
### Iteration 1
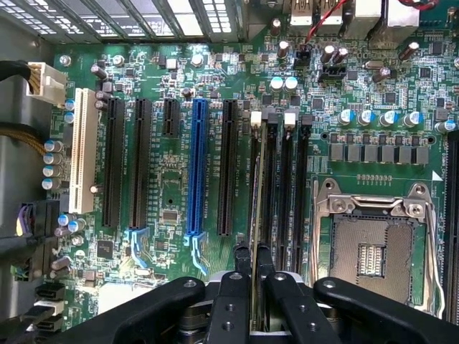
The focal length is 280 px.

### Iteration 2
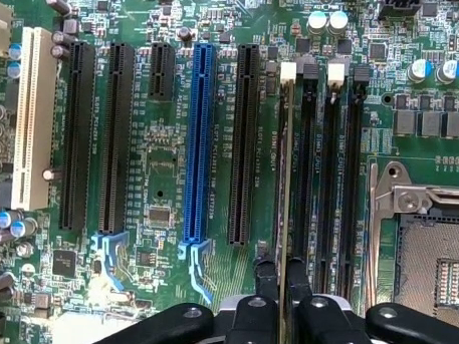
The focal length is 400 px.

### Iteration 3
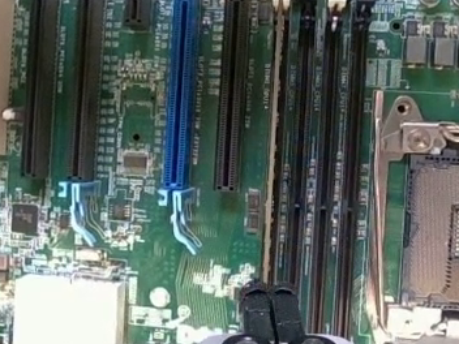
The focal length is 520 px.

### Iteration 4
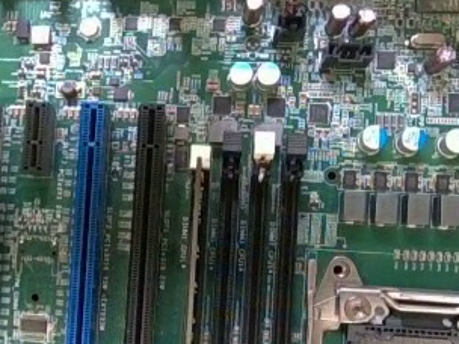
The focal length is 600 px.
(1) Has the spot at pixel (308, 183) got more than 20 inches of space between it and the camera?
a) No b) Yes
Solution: a) No
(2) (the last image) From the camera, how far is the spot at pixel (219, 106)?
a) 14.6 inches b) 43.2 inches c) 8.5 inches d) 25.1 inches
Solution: c) 8.5 inches
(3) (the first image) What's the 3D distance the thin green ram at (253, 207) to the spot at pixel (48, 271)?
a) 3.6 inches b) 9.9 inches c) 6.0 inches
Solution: c) 6.0 inches
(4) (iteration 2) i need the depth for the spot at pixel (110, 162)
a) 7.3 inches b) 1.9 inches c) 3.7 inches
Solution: a) 7.3 inches
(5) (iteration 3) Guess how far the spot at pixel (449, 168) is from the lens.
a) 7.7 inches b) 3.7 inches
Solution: a) 7.7 inches
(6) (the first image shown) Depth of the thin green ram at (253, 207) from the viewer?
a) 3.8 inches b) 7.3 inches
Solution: b) 7.3 inches
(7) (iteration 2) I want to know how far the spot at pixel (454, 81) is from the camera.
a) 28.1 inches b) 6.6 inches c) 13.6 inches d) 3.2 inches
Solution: b) 6.6 inches
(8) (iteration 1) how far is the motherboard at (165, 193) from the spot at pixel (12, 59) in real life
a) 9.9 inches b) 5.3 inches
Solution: b) 5.3 inches
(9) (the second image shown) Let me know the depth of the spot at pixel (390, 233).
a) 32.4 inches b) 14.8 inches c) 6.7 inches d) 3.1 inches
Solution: c) 6.7 inches
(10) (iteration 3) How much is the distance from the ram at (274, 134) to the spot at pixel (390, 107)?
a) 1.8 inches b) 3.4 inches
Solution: a) 1.8 inches
